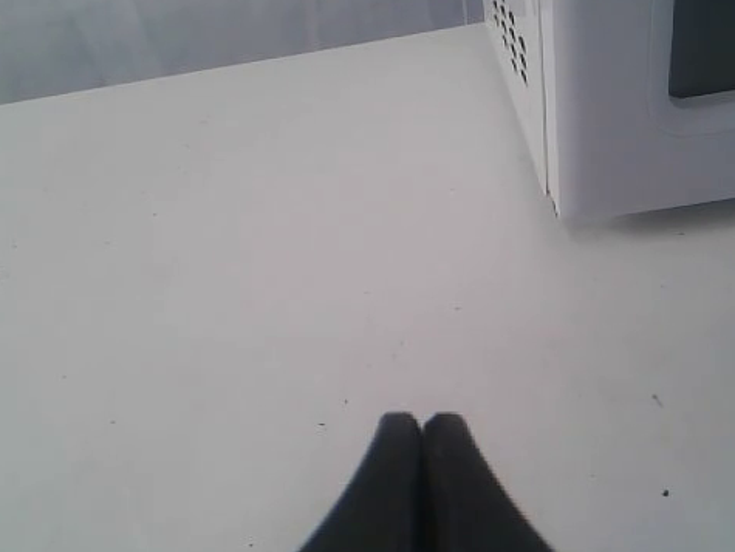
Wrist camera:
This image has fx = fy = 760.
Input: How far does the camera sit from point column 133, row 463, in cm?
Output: 32.8 cm
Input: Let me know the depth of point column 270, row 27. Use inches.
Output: 24.0 in
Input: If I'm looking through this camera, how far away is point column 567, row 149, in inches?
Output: 11.9 in
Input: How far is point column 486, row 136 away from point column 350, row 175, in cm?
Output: 8.0 cm
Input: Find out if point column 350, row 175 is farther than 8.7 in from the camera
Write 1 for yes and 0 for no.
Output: 1
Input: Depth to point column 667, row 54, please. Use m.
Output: 0.272 m
